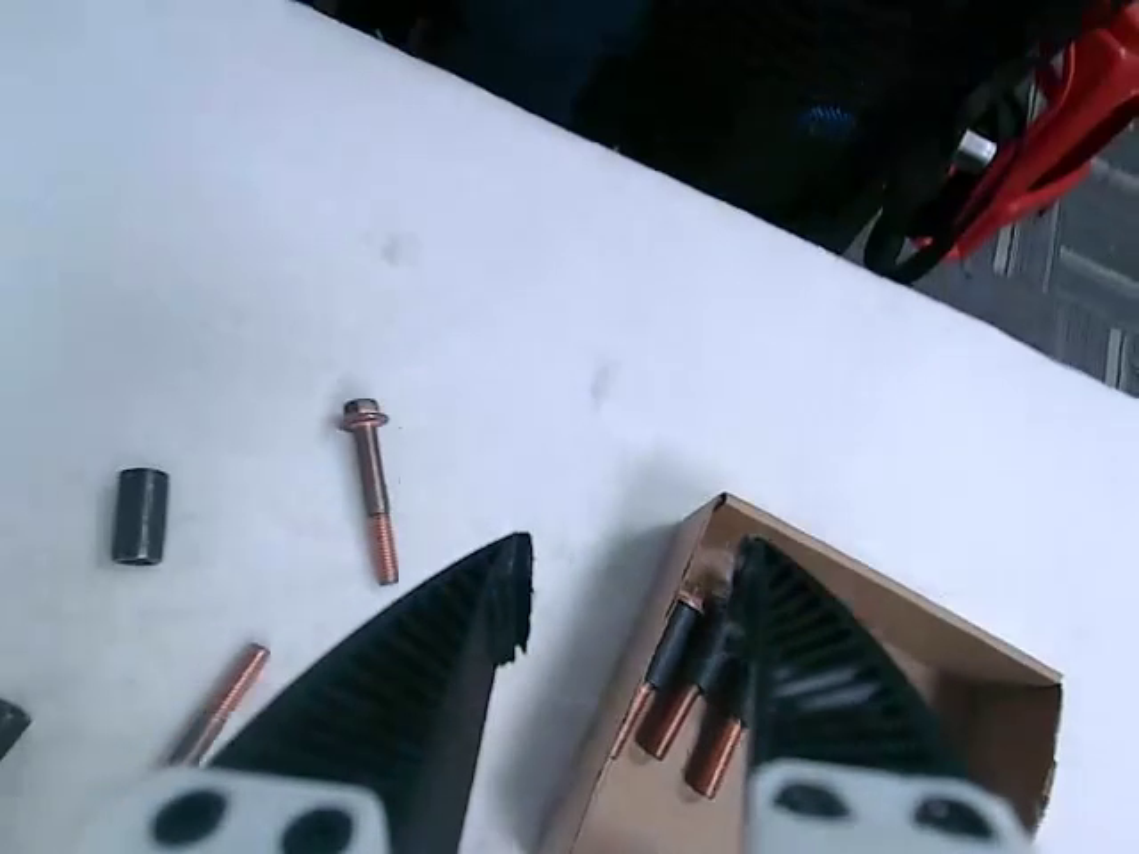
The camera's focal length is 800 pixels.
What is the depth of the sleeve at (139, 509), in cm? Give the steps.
Physical span: about 3.5 cm
Opposite edges: (137, 565), (142, 468)
Span in the image = sqrt((142 - 137)^2 + (565 - 468)^2) = 97 px
Depth = focal length * physical span / span in the image = 800 * 3.5 / 97 = 28.9 cm
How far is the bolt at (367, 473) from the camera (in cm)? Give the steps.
Physical span: about 7.1 cm
Opposite edges: (362, 399), (376, 579)
Span in the image = sqrt((376 - 362)^2 + (579 - 399)^2) = 181 px
Depth = focal length * physical span / span in the image = 800 * 7.1 / 181 = 31.4 cm
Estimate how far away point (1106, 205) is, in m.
1.470
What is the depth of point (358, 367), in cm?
33.7
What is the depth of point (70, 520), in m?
0.297
